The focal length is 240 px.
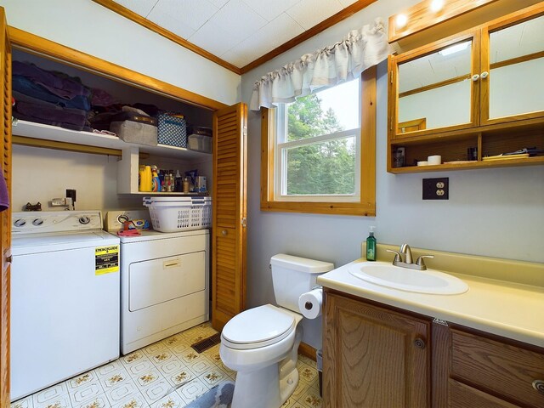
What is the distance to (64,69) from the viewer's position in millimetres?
2146

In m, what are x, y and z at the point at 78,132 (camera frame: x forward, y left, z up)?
(1.72, 1.41, 0.52)

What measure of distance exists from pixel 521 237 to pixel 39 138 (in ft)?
10.4

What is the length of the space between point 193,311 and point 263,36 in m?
2.40

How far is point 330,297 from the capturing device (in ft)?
3.54

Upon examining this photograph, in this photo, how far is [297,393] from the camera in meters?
1.49

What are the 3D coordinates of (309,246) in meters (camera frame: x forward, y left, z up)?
(1.78, -0.29, -0.32)

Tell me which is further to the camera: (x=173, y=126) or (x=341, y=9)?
(x=173, y=126)

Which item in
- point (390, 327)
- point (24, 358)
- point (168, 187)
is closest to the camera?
point (390, 327)

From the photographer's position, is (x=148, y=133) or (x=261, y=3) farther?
(x=148, y=133)

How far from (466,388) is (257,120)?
6.93 ft

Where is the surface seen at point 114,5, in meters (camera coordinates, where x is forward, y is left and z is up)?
(1.49, 0.99, 1.25)

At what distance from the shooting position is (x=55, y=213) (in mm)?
1941

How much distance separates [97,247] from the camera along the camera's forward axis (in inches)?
64.6

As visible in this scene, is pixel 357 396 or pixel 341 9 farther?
pixel 341 9

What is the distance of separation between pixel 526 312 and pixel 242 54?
7.66 ft

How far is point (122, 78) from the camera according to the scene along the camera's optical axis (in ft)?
5.17

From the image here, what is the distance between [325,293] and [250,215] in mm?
1289

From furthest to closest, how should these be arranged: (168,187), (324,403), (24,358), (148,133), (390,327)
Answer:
(168,187) → (148,133) → (24,358) → (324,403) → (390,327)

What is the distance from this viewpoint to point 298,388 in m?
1.52

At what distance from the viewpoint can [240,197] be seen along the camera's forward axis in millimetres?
1956

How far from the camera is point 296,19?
1.62 metres

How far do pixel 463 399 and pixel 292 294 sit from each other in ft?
3.23
